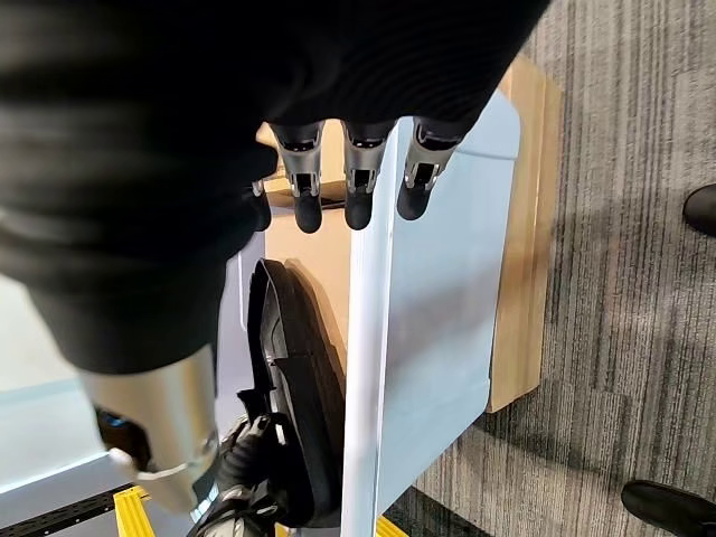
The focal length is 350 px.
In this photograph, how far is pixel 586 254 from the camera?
560mm

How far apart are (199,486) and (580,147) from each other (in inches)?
26.59

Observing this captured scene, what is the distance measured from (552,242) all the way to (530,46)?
0.330 m

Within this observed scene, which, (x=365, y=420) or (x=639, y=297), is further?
(x=639, y=297)

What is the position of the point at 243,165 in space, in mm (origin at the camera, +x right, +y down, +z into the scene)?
(-15, -19, 56)

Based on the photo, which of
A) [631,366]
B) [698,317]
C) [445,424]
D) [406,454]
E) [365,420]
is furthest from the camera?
[631,366]

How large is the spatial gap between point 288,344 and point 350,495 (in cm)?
18.4

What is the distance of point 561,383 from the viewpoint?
603 mm

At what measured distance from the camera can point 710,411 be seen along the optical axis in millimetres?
470

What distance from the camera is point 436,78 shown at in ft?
0.221

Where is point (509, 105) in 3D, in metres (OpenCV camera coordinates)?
(0.196, -0.209, 0.411)

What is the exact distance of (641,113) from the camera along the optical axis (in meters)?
0.499

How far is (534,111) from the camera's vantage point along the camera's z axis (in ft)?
1.608

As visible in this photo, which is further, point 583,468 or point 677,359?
point 583,468

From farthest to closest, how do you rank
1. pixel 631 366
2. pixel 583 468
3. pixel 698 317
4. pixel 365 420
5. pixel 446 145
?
pixel 583 468 > pixel 631 366 > pixel 698 317 > pixel 365 420 > pixel 446 145

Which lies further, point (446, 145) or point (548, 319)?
point (548, 319)

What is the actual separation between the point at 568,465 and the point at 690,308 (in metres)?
0.317

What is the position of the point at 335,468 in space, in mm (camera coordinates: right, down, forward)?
(-7, 199, 386)

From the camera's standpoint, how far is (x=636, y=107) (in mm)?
502

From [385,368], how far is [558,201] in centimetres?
49.1

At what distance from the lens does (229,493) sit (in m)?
0.382

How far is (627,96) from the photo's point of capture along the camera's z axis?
1.668 feet

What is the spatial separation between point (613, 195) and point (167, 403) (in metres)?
0.658
